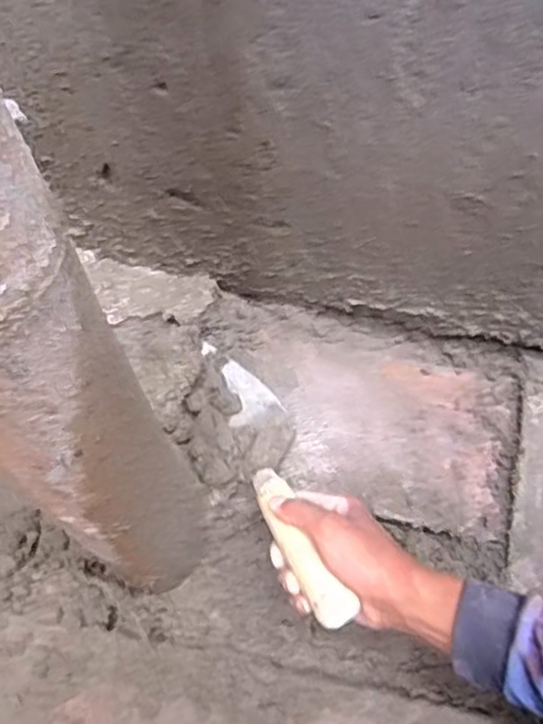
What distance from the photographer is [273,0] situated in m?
0.387

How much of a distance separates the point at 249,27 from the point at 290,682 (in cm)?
47.3

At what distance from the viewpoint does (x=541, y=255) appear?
19.66 inches

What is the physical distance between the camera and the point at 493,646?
1.363 feet

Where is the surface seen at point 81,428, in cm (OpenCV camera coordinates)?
(-8.7, 3.1, 32.1)

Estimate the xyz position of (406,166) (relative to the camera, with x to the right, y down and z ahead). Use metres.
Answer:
(0.096, -0.139, 0.466)

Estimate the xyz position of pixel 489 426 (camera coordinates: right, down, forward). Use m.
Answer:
(0.202, 0.059, 0.603)

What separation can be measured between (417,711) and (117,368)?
374 mm

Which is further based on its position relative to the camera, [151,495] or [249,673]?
[249,673]

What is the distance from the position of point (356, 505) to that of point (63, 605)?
0.256 m

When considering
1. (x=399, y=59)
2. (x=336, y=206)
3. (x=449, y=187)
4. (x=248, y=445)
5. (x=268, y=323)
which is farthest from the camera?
(x=268, y=323)

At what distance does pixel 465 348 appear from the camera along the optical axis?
2.055 feet

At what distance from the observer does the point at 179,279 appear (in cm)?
65.4

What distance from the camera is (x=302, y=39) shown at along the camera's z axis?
1.327ft

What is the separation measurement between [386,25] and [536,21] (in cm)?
8.4

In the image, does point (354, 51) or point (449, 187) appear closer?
point (354, 51)

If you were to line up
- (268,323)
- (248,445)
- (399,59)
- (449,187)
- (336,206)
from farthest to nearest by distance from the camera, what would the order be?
(268,323) > (248,445) > (336,206) > (449,187) > (399,59)

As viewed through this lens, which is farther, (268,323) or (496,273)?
(268,323)

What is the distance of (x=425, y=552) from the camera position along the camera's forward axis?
0.581 metres

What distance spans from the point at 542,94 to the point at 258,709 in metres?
0.480

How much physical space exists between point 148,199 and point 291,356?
0.635 ft

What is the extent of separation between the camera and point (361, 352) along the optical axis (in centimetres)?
63.8

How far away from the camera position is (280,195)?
0.527 meters
